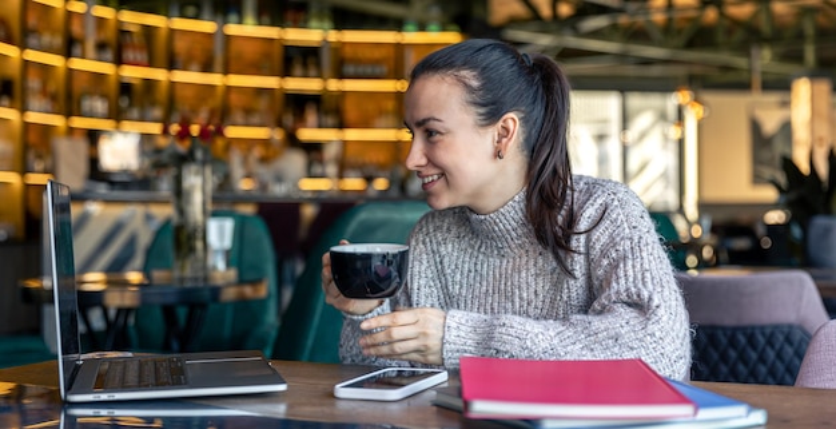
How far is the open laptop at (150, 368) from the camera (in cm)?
126.3
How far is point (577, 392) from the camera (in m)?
0.98
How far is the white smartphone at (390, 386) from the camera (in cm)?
119.9
